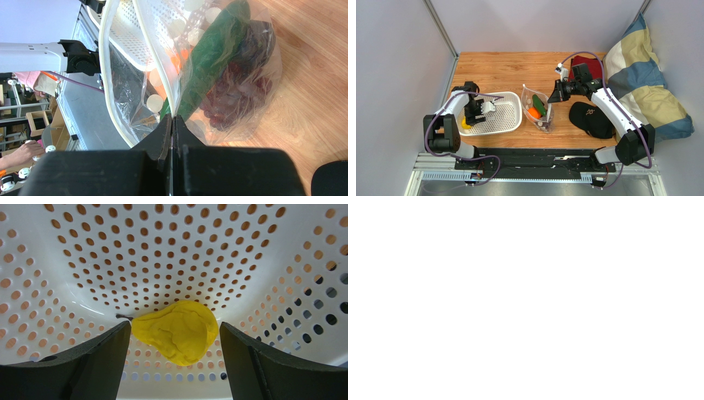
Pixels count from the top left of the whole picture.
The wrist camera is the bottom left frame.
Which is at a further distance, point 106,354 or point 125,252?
point 125,252

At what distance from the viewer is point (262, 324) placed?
0.567ft

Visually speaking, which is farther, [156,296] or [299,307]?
[156,296]

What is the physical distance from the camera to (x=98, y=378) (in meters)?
0.088

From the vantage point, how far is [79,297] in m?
0.181

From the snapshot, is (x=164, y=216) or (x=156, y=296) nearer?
(x=164, y=216)

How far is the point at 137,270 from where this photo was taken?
16.2cm

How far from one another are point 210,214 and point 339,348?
0.403 ft

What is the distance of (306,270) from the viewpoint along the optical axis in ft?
0.425

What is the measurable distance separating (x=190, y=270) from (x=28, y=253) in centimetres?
12.6

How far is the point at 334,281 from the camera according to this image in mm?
112

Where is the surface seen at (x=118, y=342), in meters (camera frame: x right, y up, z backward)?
(-0.038, -0.026, -0.115)

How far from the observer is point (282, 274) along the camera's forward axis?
0.150 m

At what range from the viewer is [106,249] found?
0.479 ft

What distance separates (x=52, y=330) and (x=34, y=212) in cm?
9.4

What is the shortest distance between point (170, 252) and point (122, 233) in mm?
40

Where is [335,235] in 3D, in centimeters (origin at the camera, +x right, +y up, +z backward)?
(10.0, 4.3, -11.0)
